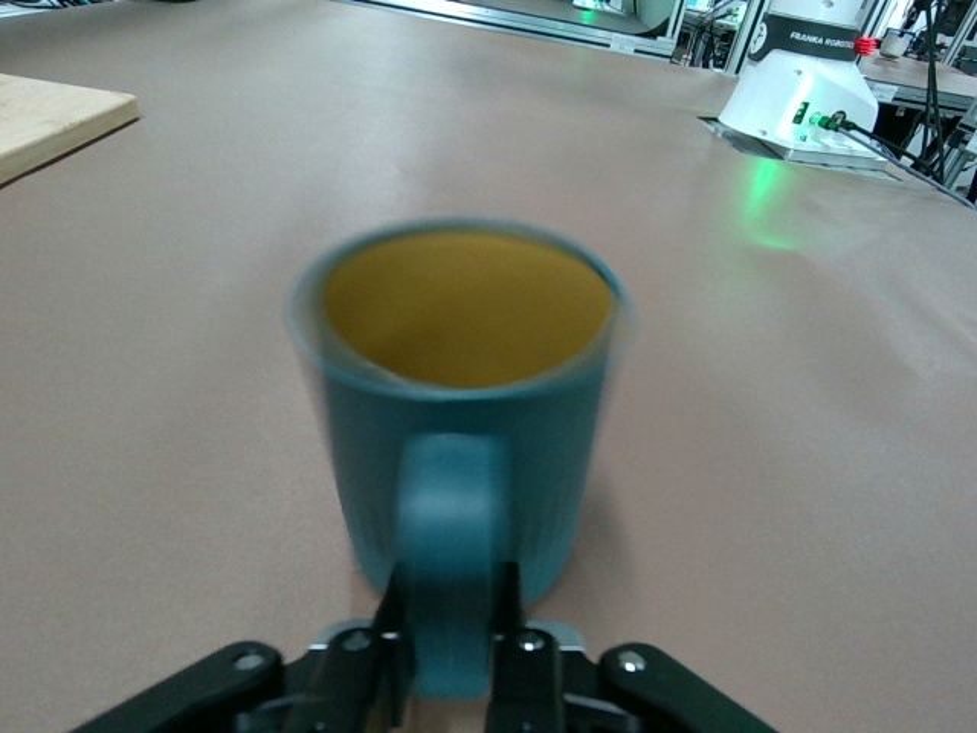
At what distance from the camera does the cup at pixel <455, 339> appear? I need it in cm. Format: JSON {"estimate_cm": 19.0}
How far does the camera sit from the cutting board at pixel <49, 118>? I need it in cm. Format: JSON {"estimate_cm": 43.2}
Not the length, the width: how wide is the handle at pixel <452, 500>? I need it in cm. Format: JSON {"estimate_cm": 2.0}
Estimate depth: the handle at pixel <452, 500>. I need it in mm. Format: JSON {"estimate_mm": 117}
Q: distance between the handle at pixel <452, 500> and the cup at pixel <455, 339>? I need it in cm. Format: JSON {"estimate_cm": 8.1}
